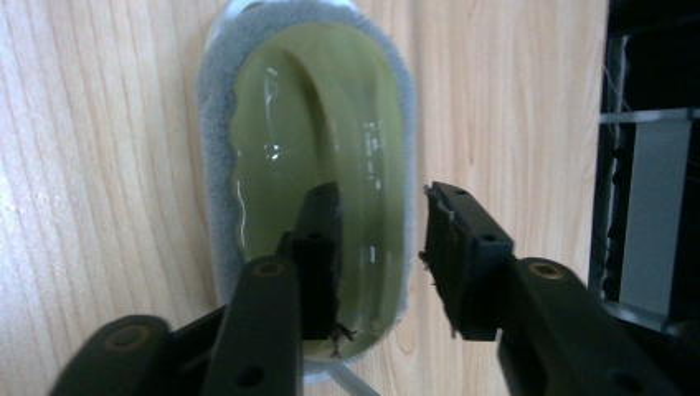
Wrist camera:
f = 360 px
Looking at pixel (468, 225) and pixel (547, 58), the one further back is pixel (547, 58).
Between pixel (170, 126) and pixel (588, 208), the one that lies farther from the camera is pixel (588, 208).
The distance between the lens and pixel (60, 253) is 4.8 inches.
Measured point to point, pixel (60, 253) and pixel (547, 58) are 12.7 inches apart.
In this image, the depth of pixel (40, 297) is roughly 4.8 inches.
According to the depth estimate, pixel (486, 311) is 3.1 inches from the camera.
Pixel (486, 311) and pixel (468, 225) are 0.8 inches apart.
